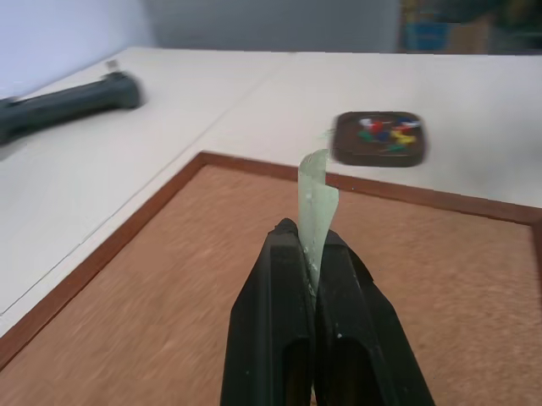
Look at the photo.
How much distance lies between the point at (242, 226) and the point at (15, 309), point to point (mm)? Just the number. 169
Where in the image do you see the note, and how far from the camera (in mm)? (317, 196), 86 millimeters
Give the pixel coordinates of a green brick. not in view
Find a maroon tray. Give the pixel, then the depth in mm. (343, 145), 327 millimeters
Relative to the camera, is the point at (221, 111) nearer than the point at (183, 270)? no
